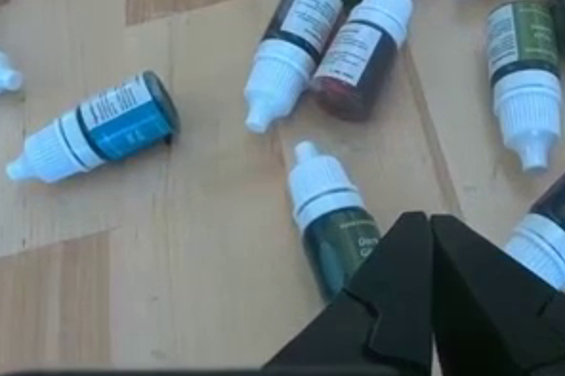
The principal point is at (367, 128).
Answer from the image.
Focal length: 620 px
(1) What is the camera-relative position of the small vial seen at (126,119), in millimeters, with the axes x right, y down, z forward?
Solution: (-67, -3, 172)
